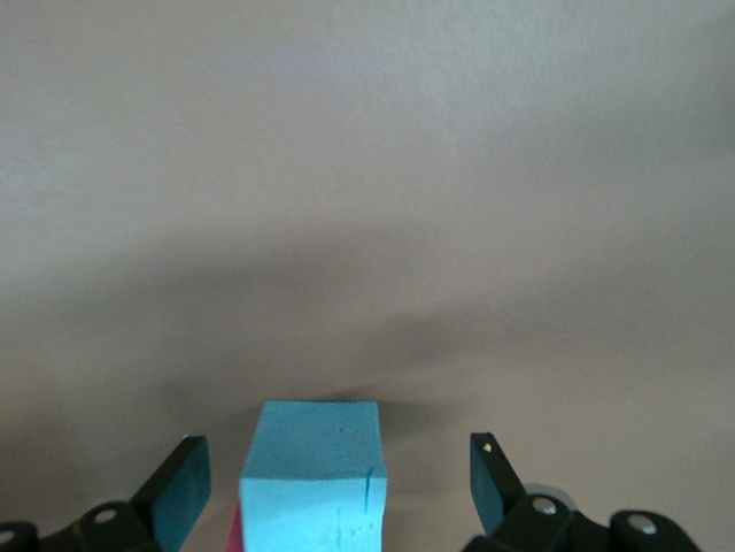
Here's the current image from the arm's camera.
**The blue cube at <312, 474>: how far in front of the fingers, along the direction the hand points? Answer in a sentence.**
The remaining forward travel before the fingers are even with the blue cube at <312, 474> is 1.2 centimeters.

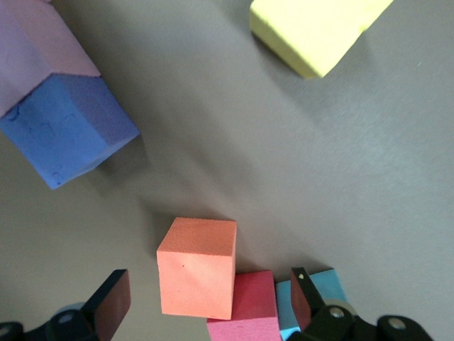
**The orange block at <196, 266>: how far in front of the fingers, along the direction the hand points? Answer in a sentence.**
The remaining forward travel before the fingers are even with the orange block at <196, 266> is 4.8 centimeters.

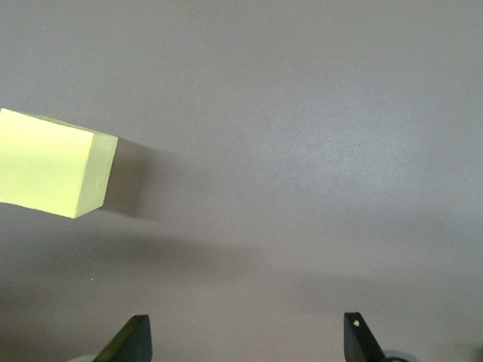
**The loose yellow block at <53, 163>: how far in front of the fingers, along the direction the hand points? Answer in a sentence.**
The remaining forward travel before the fingers are even with the loose yellow block at <53, 163> is 7.5 centimeters.

